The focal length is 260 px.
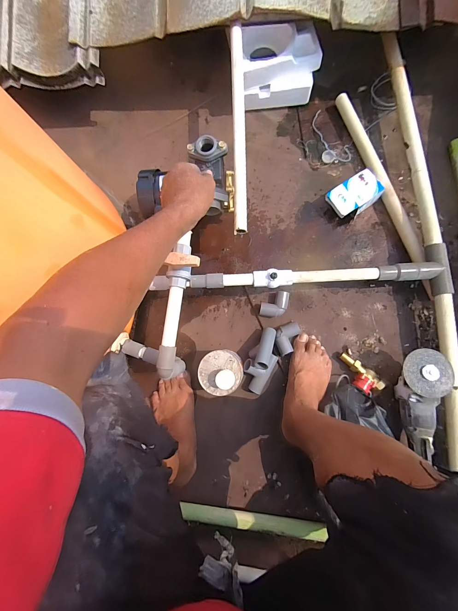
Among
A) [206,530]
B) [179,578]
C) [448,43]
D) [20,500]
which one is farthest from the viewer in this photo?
[448,43]

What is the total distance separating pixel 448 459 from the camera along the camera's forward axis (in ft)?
1.85

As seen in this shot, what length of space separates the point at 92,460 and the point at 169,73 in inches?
40.57

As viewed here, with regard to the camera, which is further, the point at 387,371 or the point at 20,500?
the point at 387,371

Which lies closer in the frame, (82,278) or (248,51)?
(82,278)

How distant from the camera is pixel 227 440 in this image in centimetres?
66.6

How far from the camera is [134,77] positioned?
2.670 feet

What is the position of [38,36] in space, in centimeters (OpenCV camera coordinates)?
(-49.2, -69.3, 68.1)

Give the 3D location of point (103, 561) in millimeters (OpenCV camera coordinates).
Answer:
(-110, 226, 232)

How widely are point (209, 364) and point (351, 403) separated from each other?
1.066 feet

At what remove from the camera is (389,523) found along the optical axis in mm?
231

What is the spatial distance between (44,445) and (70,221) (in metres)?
0.38

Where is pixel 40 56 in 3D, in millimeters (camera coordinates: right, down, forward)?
(-486, -641, 681)

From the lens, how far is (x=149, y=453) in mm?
301

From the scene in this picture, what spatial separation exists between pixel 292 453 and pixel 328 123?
89.6cm

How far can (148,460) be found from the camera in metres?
0.29

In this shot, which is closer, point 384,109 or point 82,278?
point 82,278

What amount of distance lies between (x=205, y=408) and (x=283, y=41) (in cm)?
96.2

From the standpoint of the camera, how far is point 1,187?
0.31m

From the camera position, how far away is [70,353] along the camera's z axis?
0.742ft

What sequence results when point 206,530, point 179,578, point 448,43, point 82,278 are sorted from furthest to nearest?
point 448,43 → point 206,530 → point 179,578 → point 82,278

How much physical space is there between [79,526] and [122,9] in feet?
3.35

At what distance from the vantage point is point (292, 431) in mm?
562
